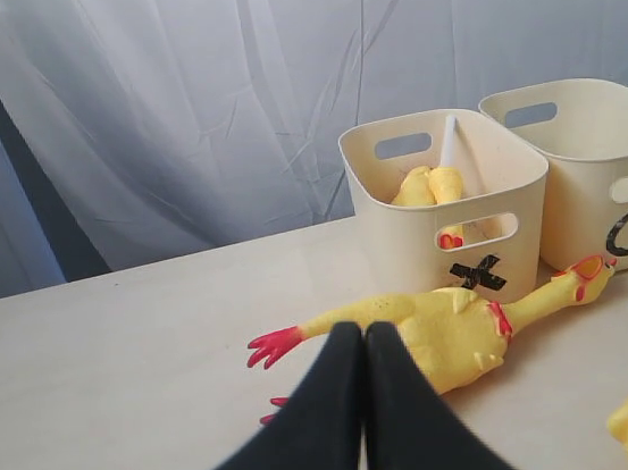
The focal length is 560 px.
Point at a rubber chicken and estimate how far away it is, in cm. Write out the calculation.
Position in the image: (455, 333)
Endpoints: (427, 293), (444, 390)
Apparent span = √((444 − 427)² + (390 − 293)²) = 98 px
Physical span ≈ 8.2 cm
Distance = focal length × physical span ÷ apparent span = 560 × 8.2 ÷ 98 = 46.9 cm
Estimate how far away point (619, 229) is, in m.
0.57
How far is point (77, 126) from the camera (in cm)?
87.4
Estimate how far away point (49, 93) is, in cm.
84.2
